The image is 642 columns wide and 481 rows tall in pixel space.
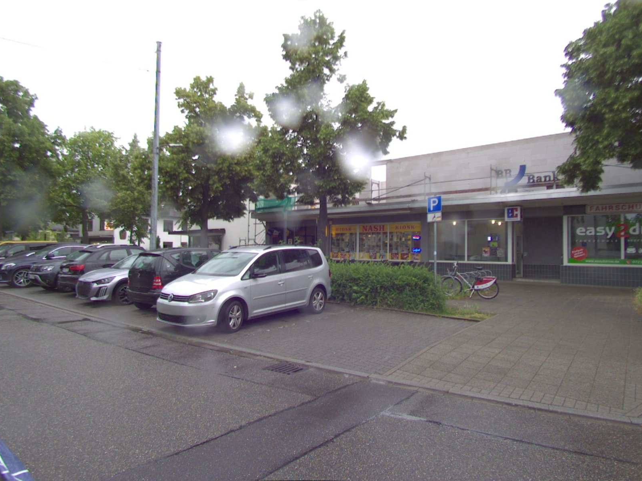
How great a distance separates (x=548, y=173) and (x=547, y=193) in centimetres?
148

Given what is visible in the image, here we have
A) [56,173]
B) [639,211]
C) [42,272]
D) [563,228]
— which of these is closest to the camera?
[42,272]

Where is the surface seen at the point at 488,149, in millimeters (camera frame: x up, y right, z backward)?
(4165, 7851, -19139)

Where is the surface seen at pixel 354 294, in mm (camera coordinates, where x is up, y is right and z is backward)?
(-1407, 899, -10772)

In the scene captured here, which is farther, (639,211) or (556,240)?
(556,240)

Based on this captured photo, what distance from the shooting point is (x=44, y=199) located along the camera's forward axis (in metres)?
30.1

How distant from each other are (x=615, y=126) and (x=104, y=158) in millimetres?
35962

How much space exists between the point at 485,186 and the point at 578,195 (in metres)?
3.99

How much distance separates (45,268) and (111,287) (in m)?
5.04

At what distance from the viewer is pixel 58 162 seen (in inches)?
1115

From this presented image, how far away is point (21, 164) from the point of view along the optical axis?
1062 inches

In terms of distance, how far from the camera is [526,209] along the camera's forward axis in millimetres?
18413

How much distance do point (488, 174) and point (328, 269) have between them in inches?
492

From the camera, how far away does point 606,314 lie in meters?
9.65

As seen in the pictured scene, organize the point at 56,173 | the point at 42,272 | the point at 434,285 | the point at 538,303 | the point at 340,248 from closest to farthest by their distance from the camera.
the point at 434,285 < the point at 538,303 < the point at 42,272 < the point at 340,248 < the point at 56,173

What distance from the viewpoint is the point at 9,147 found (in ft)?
80.2

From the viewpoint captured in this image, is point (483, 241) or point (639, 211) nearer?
point (639, 211)

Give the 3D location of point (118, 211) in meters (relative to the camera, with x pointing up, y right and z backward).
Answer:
(2.08, -14.71, -28.40)

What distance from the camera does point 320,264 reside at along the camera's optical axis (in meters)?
9.87

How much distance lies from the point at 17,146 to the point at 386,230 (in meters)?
27.7

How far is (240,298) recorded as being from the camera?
305 inches

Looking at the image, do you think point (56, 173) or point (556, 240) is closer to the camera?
point (556, 240)

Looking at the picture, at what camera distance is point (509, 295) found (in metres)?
13.4
